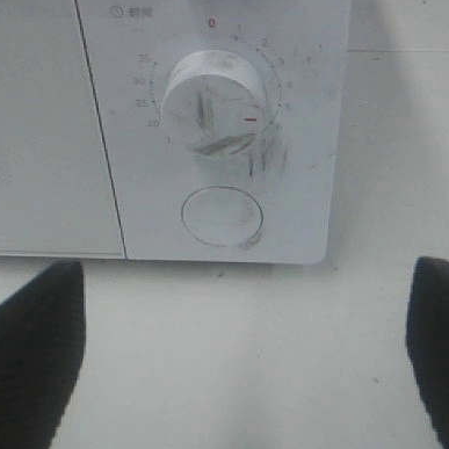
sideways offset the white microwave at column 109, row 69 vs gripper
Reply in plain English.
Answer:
1.9 inches to the left, more or less.
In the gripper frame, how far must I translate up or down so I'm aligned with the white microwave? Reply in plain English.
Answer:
I'd say 0.9 inches up.
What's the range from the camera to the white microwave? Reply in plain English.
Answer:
The camera is 8.4 inches from the white microwave.
